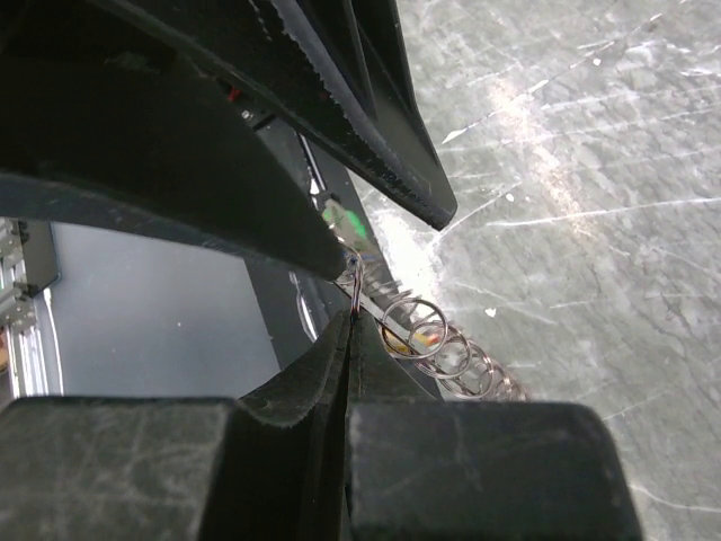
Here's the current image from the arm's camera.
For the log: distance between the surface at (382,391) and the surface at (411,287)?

35.1 cm.

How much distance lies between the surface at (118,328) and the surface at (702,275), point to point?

64.6 cm.

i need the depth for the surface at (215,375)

50.7 cm.

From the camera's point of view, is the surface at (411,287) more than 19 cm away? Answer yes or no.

Yes.

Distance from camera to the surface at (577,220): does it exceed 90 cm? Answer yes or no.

No.

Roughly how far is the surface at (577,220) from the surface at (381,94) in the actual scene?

33.5 cm.

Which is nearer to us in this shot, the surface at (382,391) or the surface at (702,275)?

The surface at (382,391).

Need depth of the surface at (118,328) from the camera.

58.6 cm.

